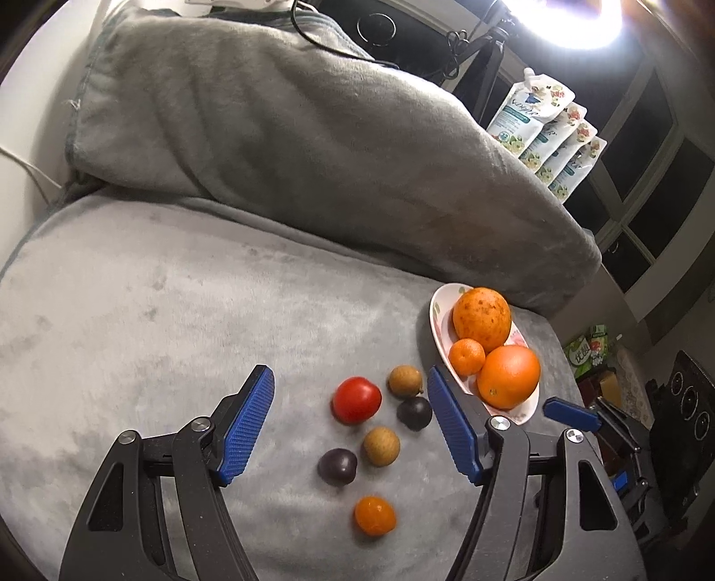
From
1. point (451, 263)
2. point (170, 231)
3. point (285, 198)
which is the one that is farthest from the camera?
point (451, 263)

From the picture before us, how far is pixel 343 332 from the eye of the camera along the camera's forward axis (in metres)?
0.23

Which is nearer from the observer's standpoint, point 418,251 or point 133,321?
point 133,321

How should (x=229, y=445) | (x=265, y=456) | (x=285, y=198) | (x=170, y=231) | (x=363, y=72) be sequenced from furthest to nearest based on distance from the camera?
(x=285, y=198) > (x=170, y=231) > (x=363, y=72) > (x=265, y=456) > (x=229, y=445)

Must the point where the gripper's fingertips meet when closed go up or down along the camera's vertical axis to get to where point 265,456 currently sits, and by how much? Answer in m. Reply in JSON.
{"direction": "down", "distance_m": 0.063}

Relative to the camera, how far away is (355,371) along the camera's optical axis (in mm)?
213

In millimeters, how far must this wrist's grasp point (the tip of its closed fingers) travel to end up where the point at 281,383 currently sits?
74

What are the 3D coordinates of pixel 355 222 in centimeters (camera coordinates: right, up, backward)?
(0.3, 7.8, -28.4)

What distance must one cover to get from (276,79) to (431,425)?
31.7 centimetres

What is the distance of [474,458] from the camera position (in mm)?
65

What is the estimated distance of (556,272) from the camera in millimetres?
394

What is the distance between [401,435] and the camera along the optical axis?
0.19 metres

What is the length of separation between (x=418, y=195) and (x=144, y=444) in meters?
0.28

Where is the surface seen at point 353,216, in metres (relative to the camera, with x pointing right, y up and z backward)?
(0.001, 0.082, -0.276)

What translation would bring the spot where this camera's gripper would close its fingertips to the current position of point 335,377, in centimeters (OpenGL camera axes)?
(-1.3, -2.7, -7.2)

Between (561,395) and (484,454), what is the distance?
42.4cm

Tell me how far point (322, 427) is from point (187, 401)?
91 mm

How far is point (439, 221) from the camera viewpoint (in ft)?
0.94

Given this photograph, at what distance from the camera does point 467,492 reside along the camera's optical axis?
174 mm

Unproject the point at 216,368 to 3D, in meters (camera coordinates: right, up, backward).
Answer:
(-0.091, -0.048, -0.164)

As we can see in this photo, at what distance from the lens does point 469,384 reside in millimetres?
250

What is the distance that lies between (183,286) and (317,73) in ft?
0.66

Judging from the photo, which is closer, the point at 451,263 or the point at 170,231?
the point at 170,231

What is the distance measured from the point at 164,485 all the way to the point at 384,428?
5.81 inches

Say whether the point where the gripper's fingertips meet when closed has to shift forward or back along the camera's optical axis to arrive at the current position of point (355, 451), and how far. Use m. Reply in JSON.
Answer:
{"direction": "forward", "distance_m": 0.039}

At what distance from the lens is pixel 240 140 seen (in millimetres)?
203

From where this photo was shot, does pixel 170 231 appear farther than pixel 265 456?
Yes
